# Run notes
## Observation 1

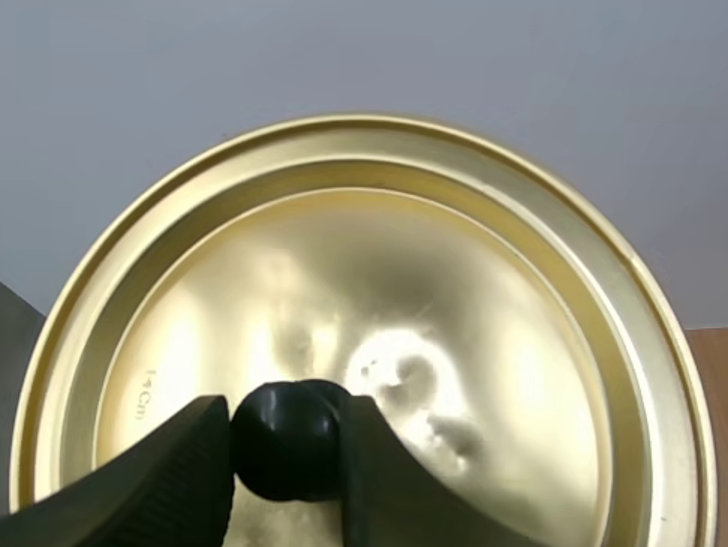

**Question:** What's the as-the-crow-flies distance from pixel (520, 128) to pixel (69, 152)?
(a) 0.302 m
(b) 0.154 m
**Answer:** a

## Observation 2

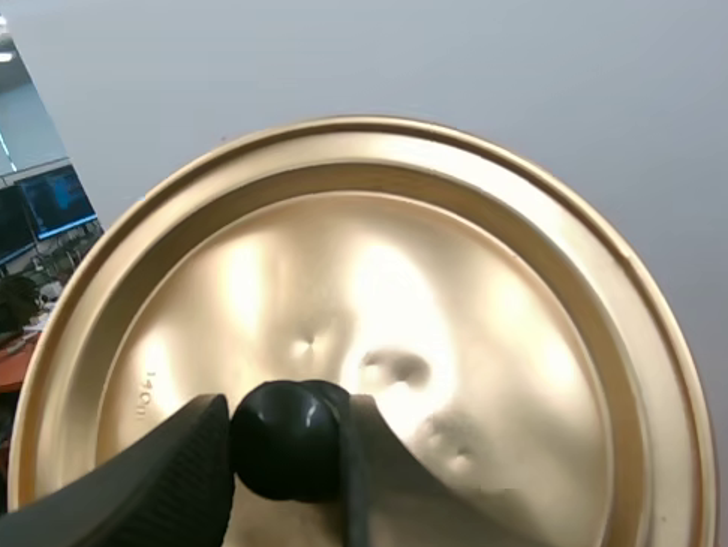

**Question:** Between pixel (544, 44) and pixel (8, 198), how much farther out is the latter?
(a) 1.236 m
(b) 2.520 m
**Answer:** b

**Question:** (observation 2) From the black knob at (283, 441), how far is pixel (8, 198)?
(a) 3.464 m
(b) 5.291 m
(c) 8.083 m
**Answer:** a

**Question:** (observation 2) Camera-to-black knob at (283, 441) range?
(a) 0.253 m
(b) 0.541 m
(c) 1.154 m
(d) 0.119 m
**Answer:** d

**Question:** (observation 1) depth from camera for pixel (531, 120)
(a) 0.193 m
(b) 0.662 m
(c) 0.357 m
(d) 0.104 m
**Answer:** c

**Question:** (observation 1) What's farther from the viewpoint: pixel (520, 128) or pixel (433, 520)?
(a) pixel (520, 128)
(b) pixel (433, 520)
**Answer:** a

